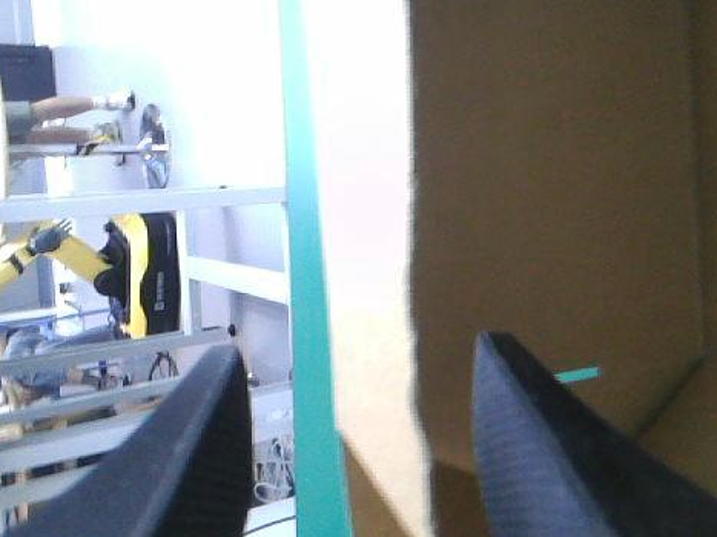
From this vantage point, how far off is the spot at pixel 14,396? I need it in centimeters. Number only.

327.0

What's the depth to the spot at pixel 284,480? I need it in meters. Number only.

2.538

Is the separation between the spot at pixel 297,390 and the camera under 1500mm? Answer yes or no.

Yes

